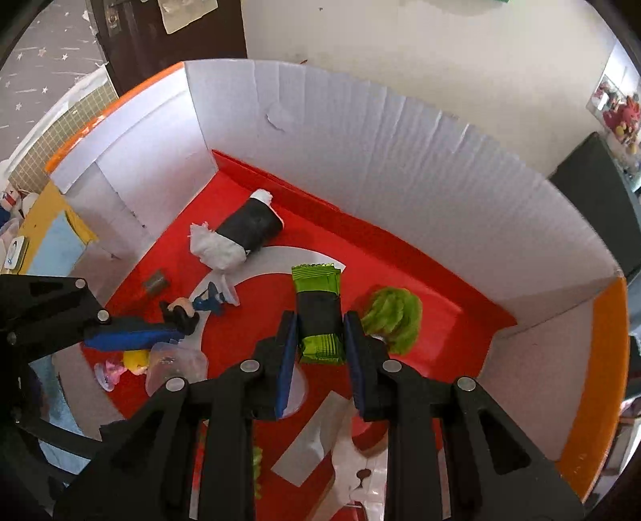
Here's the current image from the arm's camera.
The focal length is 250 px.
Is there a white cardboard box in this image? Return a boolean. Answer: true
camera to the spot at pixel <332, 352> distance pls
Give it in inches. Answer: 4 in
